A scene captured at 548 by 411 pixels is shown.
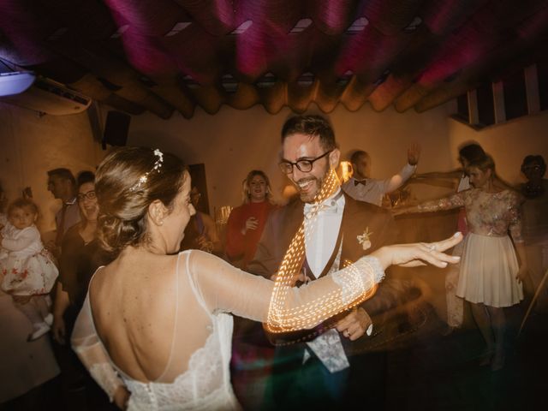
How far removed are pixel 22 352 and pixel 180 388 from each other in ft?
8.49

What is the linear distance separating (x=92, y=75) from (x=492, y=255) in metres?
5.80

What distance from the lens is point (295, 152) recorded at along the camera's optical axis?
230 centimetres

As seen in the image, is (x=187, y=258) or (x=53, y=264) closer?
(x=187, y=258)

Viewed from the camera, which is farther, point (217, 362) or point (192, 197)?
point (192, 197)

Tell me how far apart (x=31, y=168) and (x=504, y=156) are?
834cm

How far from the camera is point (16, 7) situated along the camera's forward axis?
126 inches

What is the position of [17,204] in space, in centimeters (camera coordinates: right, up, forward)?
(-263, 1, 386)

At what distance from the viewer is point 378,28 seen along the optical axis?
4188 mm

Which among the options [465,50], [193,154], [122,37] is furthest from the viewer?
[193,154]

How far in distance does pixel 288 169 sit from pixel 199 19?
2.30 m

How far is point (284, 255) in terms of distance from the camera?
2.28 metres

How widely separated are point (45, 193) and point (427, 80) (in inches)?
260

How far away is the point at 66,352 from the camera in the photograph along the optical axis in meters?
3.91

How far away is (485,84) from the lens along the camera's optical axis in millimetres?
7887

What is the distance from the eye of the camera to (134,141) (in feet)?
30.1

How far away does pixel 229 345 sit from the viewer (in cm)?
156

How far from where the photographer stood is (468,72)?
6301 mm

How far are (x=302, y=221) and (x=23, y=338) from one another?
278cm

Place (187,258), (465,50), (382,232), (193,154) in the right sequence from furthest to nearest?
(193,154), (465,50), (382,232), (187,258)

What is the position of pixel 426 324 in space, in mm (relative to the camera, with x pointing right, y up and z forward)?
(2048, -1589, 5039)

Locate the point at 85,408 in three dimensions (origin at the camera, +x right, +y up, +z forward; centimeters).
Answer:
(-185, -199, 369)

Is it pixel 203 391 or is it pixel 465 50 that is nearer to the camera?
pixel 203 391
